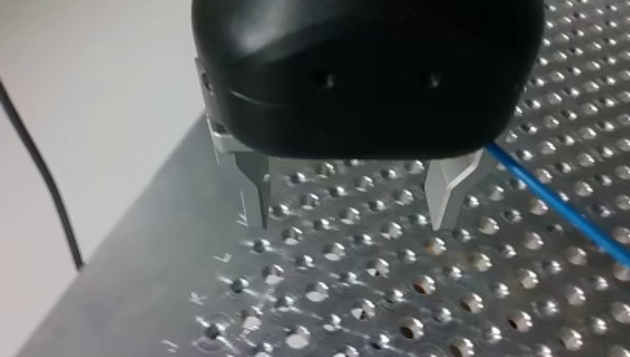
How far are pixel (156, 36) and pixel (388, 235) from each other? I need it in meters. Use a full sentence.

The actual distance between pixel (156, 36) and pixel (388, 235) is close to 0.184 meters.

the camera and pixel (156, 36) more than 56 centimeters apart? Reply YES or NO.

NO

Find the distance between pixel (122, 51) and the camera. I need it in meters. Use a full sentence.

The distance between the lens and pixel (122, 51) is 0.275 meters.

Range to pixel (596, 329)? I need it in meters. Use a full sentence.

The distance from the camera to pixel (596, 329) is 0.189 meters.

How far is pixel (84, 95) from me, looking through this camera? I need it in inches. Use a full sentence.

Looking through the camera, pixel (84, 95) is about 10.0 inches away.

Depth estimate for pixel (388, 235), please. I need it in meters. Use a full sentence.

The depth of pixel (388, 235) is 0.213 meters.

